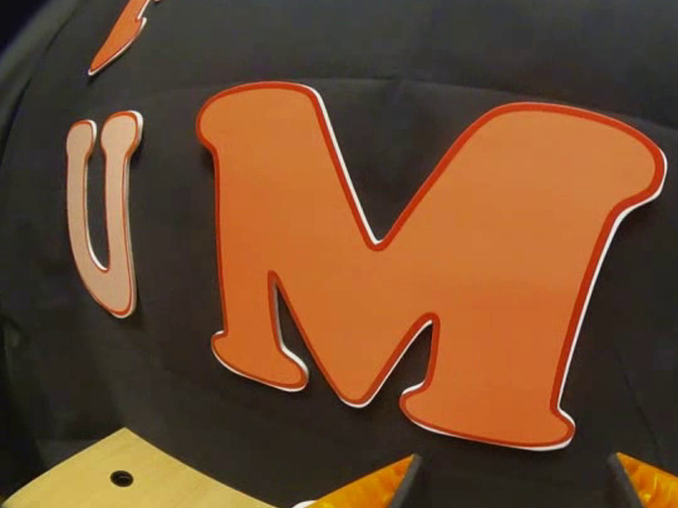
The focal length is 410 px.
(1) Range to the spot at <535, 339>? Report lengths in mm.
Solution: Looks like 245 mm.
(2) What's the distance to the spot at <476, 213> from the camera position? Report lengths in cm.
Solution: The camera is 24.6 cm from the spot at <476, 213>.
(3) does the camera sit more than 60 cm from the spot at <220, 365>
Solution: no
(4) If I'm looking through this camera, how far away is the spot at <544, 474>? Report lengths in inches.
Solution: The spot at <544, 474> sits about 10.9 in away.
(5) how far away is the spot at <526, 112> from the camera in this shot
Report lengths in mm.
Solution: The camera is 217 mm from the spot at <526, 112>.
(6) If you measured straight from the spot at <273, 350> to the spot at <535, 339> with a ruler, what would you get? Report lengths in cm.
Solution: 23.5 cm or so.
